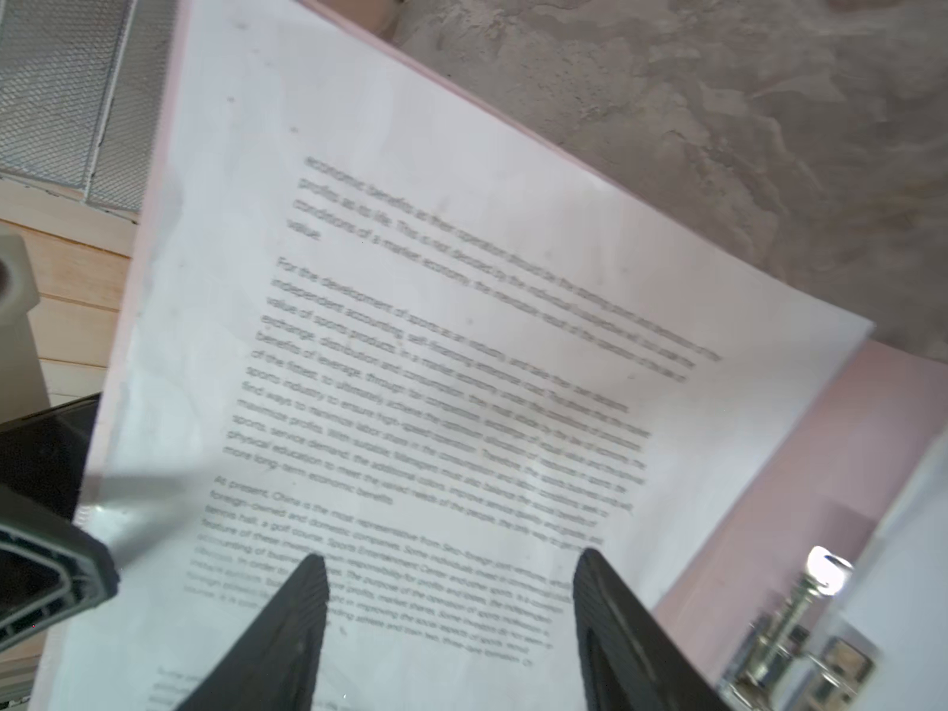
The gripper's remaining advance to be level with the sheet at x=447, y=374 is 0.06m.
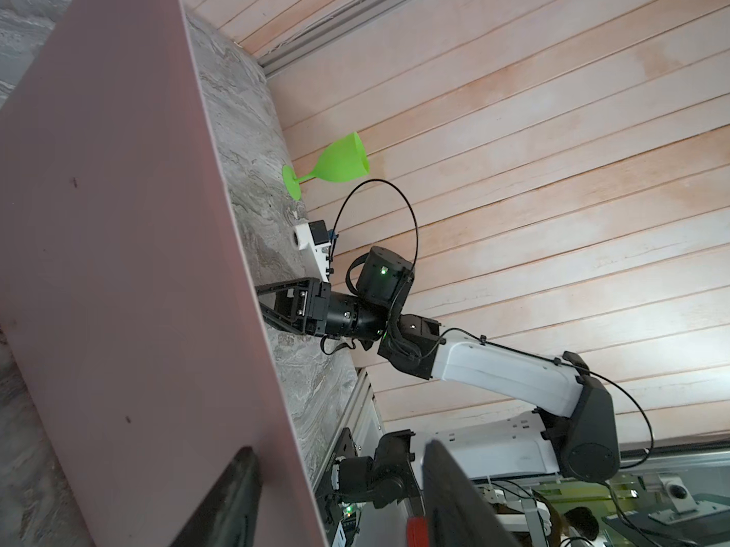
The gripper's remaining advance to be level with the thin pale pink folder at x=88, y=194 is 0.06m.
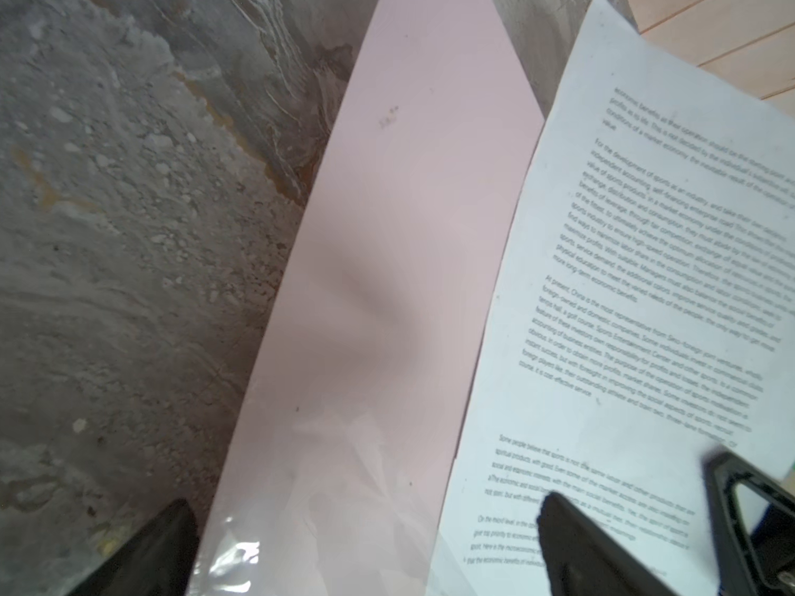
The gripper's remaining advance to be level with the sheet at x=683, y=301 is 0.11m.
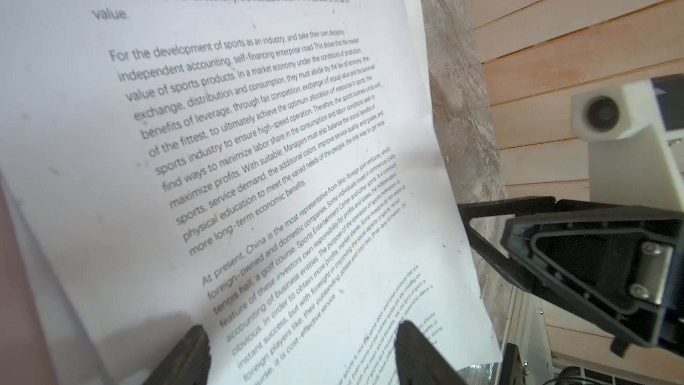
The gripper's remaining advance to be level with the sheet at x=181, y=61 is 0.04m.
